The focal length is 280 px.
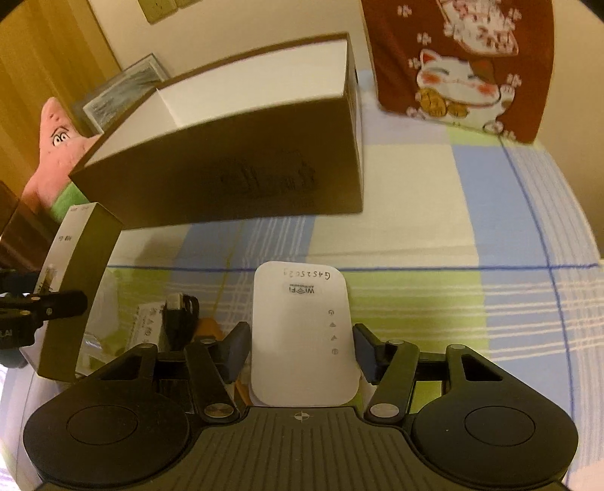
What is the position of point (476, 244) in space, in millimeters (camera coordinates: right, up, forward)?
(121, 12, 169)

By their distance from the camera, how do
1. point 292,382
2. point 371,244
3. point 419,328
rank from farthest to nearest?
1. point 371,244
2. point 419,328
3. point 292,382

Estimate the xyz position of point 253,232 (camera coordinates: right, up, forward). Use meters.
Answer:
(-0.041, 0.024, 0.232)

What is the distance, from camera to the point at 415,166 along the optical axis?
21.9cm

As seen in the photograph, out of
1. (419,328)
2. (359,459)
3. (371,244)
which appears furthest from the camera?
(371,244)

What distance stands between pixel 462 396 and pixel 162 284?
0.799 ft

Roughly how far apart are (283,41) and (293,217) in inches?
18.26

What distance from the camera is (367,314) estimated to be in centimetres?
17.0

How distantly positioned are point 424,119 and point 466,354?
25.8 centimetres

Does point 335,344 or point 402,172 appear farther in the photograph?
point 402,172

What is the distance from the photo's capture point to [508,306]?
5.57 inches

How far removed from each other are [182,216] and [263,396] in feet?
0.644

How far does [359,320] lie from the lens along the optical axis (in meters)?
0.169

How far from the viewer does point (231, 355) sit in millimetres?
100

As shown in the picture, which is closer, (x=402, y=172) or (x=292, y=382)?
(x=292, y=382)

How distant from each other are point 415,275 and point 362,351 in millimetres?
83

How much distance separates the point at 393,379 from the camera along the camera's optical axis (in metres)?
0.070

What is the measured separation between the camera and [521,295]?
141 mm

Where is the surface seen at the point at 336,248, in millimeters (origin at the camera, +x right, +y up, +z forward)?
(24, 9, 201)

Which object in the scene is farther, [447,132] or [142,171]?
[447,132]

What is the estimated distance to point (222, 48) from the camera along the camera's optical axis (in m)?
0.457

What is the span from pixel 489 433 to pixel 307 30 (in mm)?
618

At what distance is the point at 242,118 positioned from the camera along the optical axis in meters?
0.149
